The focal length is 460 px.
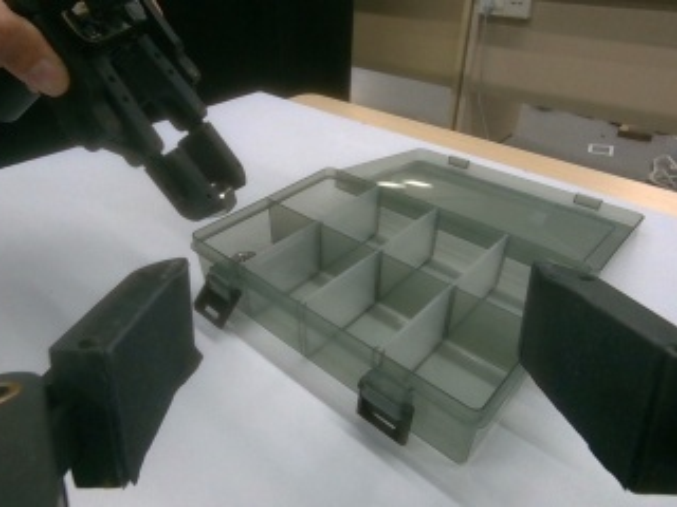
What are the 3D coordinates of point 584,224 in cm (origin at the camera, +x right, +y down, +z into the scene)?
(19.1, -2.2, 36.7)

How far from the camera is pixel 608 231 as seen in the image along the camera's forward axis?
360 mm

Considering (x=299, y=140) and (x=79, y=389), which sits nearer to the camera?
(x=79, y=389)

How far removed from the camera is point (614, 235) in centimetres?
35.3

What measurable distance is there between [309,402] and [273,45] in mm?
1121

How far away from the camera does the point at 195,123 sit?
0.253 m

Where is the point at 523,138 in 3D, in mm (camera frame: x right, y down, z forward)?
(873, -546, 2221)

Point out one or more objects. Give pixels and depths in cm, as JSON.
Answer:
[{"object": "box", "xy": [417, 406], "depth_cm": 20.1}]

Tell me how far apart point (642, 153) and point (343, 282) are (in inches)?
90.81

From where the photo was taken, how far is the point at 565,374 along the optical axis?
0.087 metres

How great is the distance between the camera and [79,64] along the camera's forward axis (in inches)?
7.55

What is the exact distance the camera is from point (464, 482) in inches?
7.87

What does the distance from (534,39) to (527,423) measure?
160.1 centimetres

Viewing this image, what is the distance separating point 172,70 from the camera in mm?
238

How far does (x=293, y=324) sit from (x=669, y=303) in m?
0.236

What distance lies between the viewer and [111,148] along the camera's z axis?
0.209 meters

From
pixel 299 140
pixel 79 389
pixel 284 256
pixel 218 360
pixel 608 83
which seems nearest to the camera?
pixel 79 389

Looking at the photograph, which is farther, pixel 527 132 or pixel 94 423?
pixel 527 132
